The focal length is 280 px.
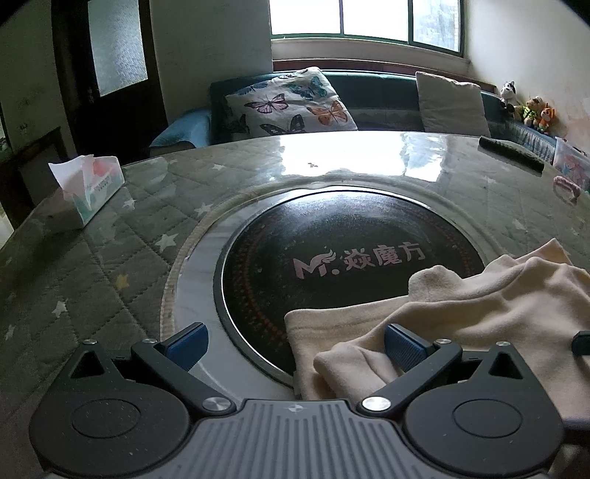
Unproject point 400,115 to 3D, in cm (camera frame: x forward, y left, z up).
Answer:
(158.2, -69.6, 97.6)

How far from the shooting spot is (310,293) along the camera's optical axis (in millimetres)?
198

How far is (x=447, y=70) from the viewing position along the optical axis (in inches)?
76.05

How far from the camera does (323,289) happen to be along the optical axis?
0.200 metres

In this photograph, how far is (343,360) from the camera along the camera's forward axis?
134 millimetres

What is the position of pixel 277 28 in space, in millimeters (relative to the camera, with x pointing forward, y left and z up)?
(1743, 171, 1999)

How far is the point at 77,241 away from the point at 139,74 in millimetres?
2126

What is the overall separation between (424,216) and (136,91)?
2.134 m

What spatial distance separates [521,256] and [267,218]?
263mm

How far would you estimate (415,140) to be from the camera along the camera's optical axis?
1.454 feet

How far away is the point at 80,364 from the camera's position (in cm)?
6.8

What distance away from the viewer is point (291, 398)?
0.141 meters

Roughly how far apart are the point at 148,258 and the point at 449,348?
245 mm

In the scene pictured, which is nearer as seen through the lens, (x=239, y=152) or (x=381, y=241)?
(x=381, y=241)

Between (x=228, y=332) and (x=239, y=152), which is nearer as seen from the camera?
(x=228, y=332)

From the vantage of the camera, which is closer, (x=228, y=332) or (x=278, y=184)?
(x=228, y=332)

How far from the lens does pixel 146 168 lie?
40.8 centimetres
